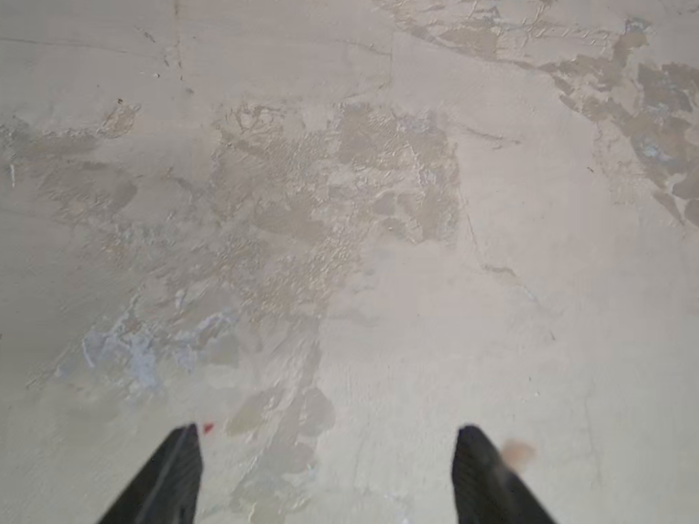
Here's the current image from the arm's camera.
Estimate how far from the lens point (670, 390) is. Tell me briefly. -> Approximately 26.4 centimetres.
Report the depth difference of point (227, 11) with respect to point (8, 351). Tell me briefly. -> Point (227, 11) sits 6.6 centimetres further back.
Between point (189, 372) and point (521, 130), which is further from where the shot was taken? Tell me briefly. -> That would be point (521, 130).
I want to know how far point (342, 49) is from the camera. Tell me briefly. -> Somewhere near 28.0 centimetres.
Where along the depth axis is point (302, 82), counting from the camera? Tell me briefly. -> Depth: 26.8 centimetres.
I'm wondering how far point (189, 372) is from point (342, 49). Tell me briefly. -> approx 19.9 centimetres
